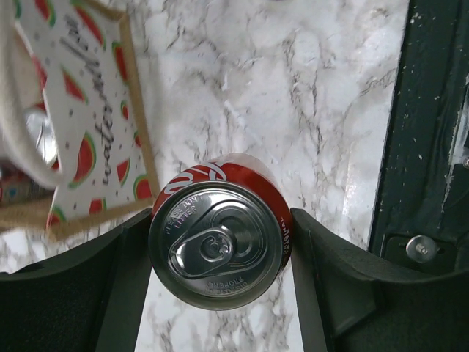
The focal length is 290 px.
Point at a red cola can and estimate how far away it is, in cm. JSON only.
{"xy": [220, 241], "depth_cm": 11.3}
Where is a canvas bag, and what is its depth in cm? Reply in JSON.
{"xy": [77, 39], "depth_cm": 24.8}
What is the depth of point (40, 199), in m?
0.27
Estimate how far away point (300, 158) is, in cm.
31.6
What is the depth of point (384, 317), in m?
0.06
